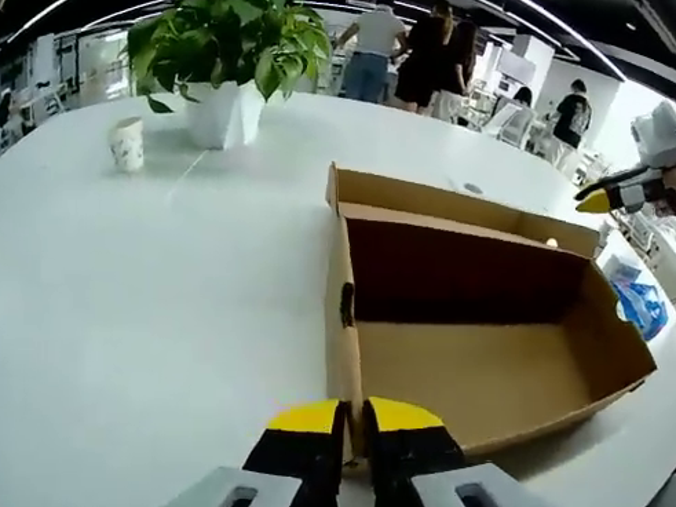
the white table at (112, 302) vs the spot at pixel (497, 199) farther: The spot at pixel (497, 199)
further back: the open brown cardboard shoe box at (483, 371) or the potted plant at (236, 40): The potted plant
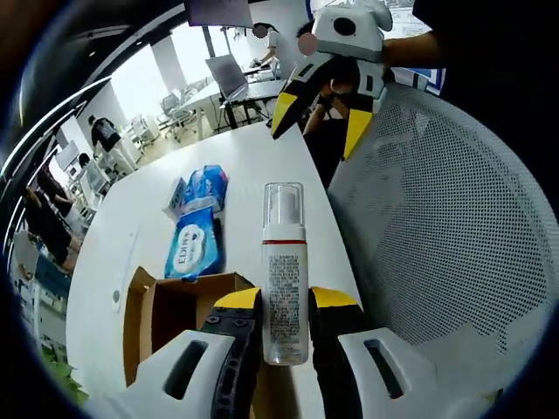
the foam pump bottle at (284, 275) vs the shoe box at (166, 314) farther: The shoe box
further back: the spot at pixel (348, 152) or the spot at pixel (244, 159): The spot at pixel (244, 159)
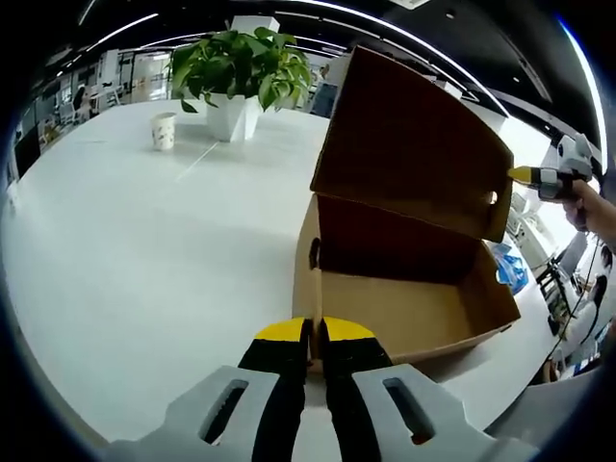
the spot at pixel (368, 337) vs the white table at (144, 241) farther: The white table at (144, 241)
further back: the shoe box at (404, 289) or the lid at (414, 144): The shoe box
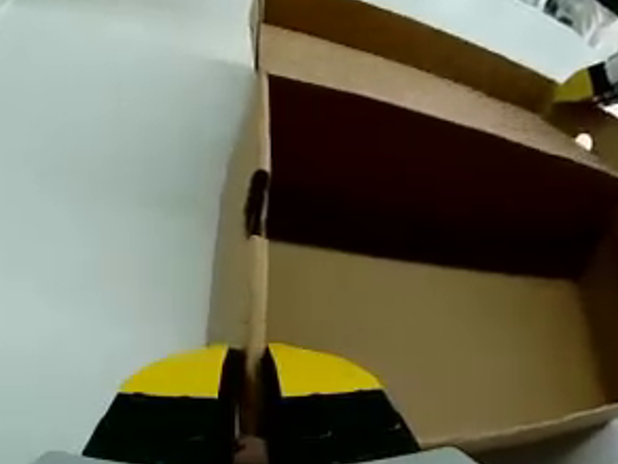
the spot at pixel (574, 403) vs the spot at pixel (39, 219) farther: The spot at pixel (574, 403)
